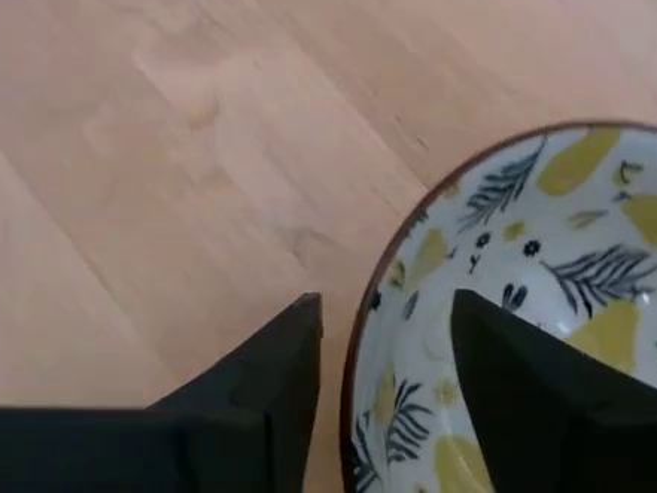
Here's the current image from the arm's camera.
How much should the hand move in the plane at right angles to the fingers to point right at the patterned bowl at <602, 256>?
Right 6.1 cm, up 0.3 cm

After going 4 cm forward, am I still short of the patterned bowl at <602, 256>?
No

